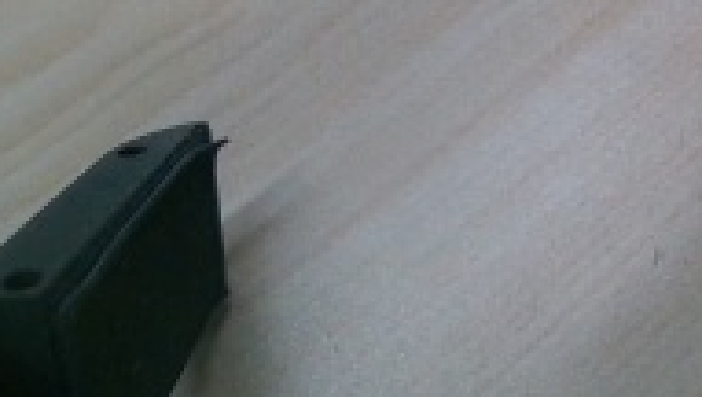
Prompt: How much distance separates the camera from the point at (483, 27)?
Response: approximately 12.2 cm

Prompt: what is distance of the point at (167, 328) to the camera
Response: approximately 8.3 cm

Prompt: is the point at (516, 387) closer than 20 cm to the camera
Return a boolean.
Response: true

